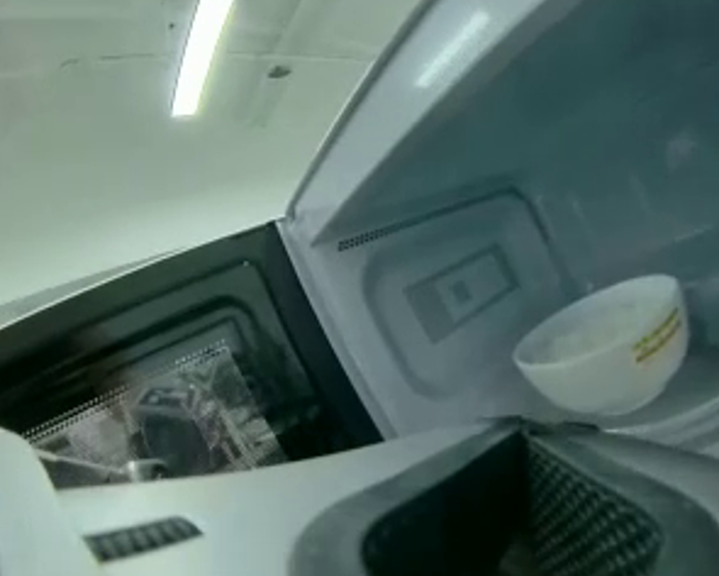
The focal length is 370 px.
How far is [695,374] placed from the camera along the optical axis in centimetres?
13.5

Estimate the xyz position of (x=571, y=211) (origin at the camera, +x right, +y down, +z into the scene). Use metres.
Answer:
(0.226, -0.083, 0.350)

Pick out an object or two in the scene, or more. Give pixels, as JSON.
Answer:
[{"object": "white bowl", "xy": [603, 340]}]

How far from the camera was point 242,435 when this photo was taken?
0.879 feet

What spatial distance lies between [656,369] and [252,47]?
4.08 m

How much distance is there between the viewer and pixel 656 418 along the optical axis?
0.13 meters

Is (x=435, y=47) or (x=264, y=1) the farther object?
(x=264, y=1)

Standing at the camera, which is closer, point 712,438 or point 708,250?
point 712,438

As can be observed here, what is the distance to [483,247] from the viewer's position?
1.215 ft

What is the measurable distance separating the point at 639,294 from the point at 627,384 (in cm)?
7.1

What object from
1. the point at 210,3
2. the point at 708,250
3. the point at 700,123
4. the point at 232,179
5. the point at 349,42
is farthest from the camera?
the point at 232,179

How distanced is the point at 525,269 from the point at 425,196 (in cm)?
16.1

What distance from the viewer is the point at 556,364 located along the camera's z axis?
5.73 inches

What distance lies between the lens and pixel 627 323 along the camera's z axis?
0.17 metres

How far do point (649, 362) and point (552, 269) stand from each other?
11.01 inches

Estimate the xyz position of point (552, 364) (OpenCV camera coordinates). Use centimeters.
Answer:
(8.2, 3.7, 14.8)

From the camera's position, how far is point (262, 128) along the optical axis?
14.125 ft

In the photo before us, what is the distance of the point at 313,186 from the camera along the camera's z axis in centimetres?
23.4
